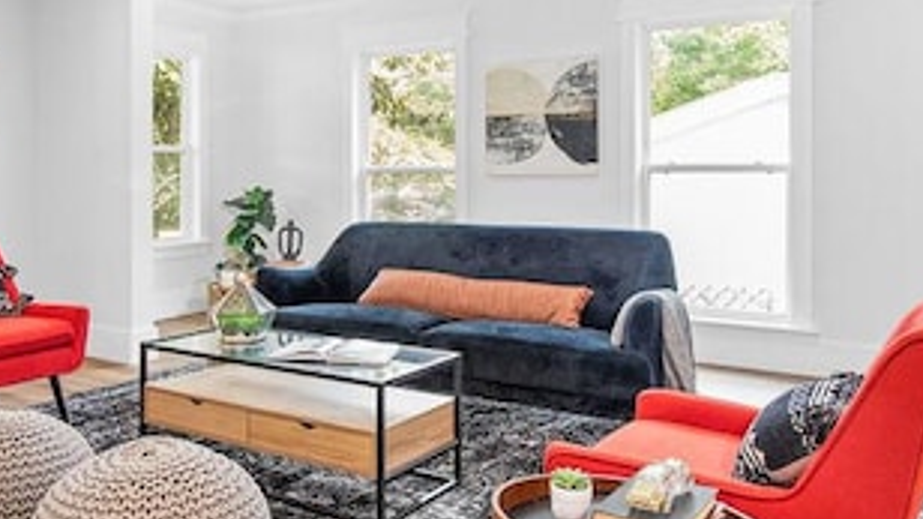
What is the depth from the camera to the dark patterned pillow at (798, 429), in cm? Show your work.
Edges: (841, 372), (756, 484)
Real size across the line of sight ≈ 31.7 cm
Size in the image = sqrt((841 - 756)^2 + (484 - 372)^2) = 141 px
Focal length ≈ 910 px
Distance = focal length * real size / size in the image = 910 * 31.7 / 141 = 204.6 cm
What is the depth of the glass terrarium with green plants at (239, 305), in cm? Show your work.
Edges: (243, 274), (243, 345)
Real size across the line of sight ≈ 30.5 cm
Size in the image = 345 - 274 = 71 px
Distance = focal length * real size / size in the image = 910 * 30.5 / 71 = 390.9 cm
